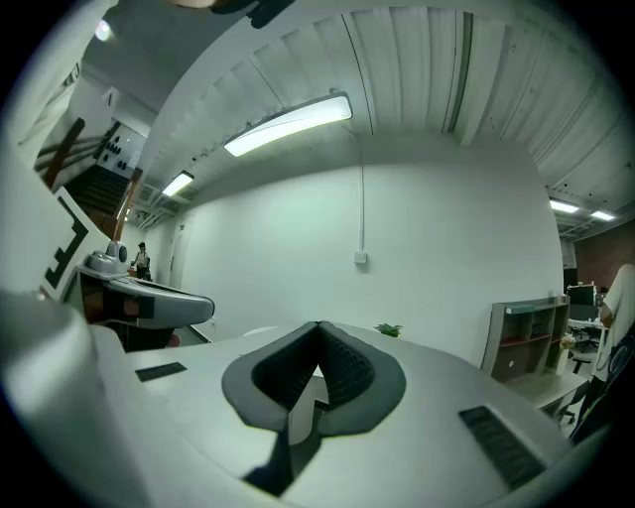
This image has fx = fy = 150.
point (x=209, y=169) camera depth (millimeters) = 2163
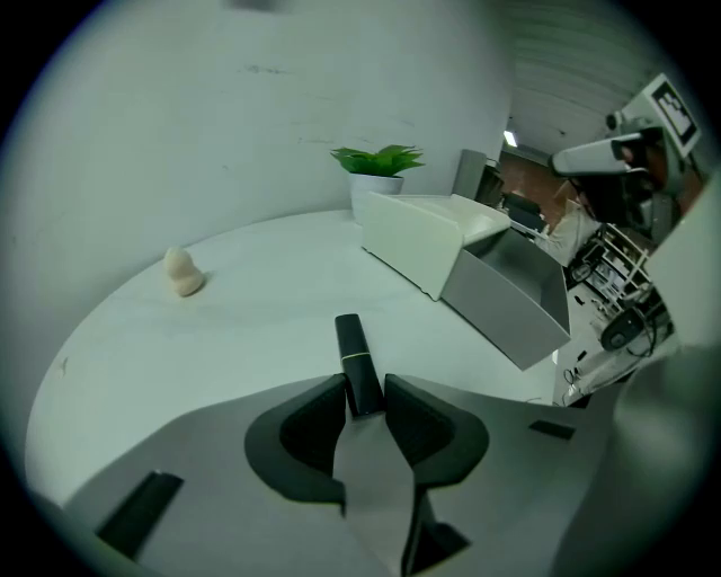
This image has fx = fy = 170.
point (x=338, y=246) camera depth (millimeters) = 264
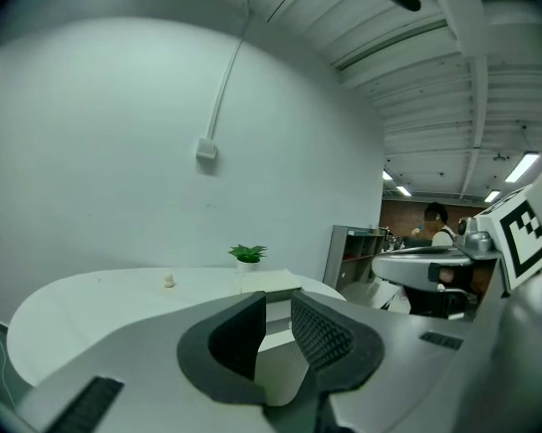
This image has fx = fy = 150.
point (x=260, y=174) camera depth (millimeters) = 847
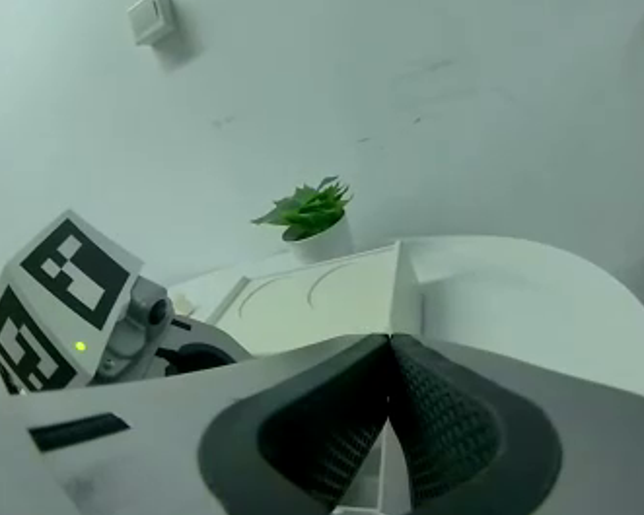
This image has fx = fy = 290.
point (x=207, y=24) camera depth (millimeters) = 481
